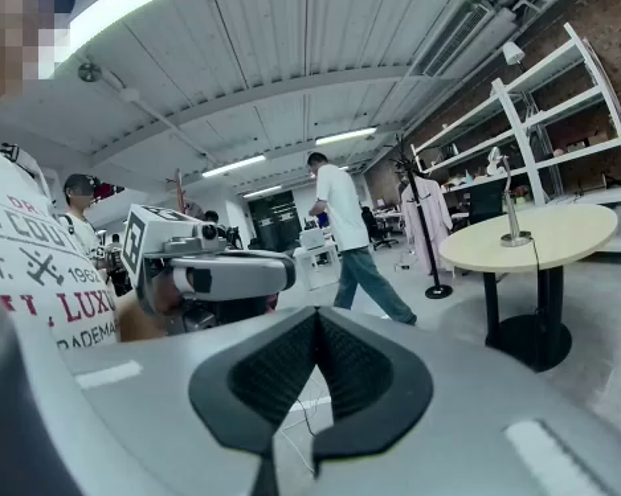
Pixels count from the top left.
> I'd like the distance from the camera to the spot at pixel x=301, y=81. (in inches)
Roughly 72 in
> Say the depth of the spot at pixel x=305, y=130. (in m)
Roughly 3.29 m
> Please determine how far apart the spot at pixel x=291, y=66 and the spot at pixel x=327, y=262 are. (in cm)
Roughly 419 cm
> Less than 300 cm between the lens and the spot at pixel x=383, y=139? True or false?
False
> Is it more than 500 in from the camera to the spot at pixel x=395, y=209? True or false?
False
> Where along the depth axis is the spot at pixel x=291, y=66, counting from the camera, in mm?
Roughly 1643 mm
